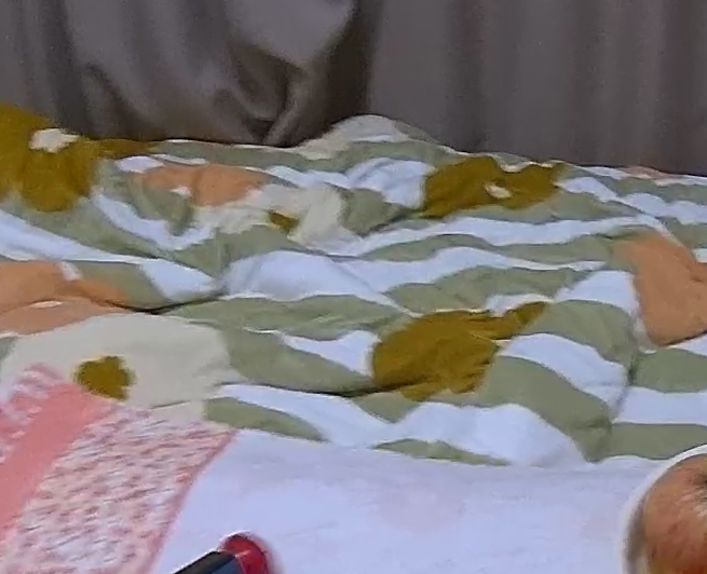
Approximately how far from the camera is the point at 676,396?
0.829 m

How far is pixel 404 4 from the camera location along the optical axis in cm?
140.6

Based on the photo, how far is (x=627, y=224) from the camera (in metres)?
1.109

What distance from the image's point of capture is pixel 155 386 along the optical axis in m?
0.870

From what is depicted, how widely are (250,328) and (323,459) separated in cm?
44.8

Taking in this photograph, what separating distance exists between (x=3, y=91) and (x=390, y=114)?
84.1 centimetres

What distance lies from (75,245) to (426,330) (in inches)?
20.91

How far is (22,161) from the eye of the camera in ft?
3.873

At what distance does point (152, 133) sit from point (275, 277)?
25.64 inches

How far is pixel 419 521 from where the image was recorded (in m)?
0.445

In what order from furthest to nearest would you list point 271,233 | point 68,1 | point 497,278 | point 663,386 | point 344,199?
1. point 68,1
2. point 344,199
3. point 271,233
4. point 497,278
5. point 663,386

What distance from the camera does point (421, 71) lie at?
4.853 feet

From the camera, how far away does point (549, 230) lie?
3.766ft

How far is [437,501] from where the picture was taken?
45.9 cm

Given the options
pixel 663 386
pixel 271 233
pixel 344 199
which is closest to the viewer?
pixel 663 386

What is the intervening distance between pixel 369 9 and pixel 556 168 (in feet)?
1.491

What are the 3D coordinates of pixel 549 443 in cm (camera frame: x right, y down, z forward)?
(18.1, 14.5, 72.0)

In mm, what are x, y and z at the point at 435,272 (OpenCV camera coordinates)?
(107, -19, 1052)

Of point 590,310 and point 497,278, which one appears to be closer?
point 590,310

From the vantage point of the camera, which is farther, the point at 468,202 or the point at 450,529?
the point at 468,202

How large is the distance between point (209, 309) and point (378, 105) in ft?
2.211

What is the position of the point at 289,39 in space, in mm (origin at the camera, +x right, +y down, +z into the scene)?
(-121, -431, 1362)
